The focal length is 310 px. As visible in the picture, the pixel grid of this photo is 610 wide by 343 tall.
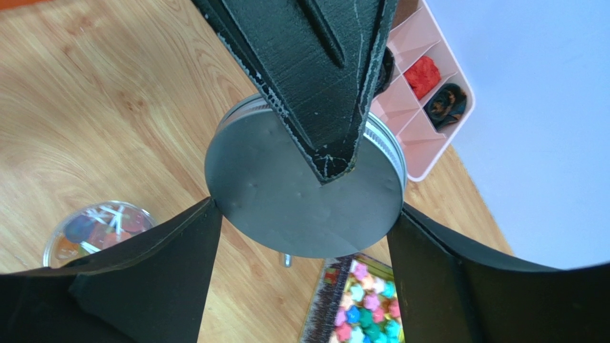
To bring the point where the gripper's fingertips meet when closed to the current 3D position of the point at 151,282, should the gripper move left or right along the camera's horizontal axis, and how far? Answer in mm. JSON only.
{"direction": "left", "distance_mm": 40}

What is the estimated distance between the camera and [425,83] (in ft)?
1.589

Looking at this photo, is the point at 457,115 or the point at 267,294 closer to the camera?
the point at 267,294

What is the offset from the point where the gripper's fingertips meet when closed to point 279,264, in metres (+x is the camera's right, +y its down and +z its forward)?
(-0.026, 0.099, 0.229)

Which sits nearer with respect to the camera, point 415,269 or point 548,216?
point 415,269

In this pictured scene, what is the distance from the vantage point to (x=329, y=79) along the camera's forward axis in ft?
0.281

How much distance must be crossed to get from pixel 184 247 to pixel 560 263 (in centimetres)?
76.0

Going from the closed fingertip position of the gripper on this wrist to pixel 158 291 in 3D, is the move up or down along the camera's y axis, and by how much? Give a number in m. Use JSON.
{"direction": "down", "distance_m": 0.017}

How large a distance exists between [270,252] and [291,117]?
0.309 metres

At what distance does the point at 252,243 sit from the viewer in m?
0.365

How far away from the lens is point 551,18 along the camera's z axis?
39.5cm

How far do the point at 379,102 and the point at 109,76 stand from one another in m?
0.371

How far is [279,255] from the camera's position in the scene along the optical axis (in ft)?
1.238

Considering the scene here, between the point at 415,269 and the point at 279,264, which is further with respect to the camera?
the point at 279,264

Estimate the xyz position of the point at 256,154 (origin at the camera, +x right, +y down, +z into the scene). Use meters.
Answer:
(-0.016, -0.006, 0.114)

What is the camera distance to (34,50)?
28.2 centimetres

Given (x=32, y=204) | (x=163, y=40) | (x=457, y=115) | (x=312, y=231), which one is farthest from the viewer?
(x=457, y=115)

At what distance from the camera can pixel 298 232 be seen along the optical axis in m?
0.134

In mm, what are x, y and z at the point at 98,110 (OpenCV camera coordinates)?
(-200, -59, 301)

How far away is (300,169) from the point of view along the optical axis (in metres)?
0.115

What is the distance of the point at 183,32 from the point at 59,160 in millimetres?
191

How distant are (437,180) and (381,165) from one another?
508mm

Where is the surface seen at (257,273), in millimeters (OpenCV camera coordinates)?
(-52, 122, 363)

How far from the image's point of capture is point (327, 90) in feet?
0.286

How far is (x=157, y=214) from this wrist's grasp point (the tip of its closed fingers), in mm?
224

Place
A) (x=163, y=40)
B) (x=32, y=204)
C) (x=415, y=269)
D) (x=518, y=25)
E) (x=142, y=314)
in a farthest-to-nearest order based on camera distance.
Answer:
(x=518, y=25), (x=163, y=40), (x=32, y=204), (x=415, y=269), (x=142, y=314)
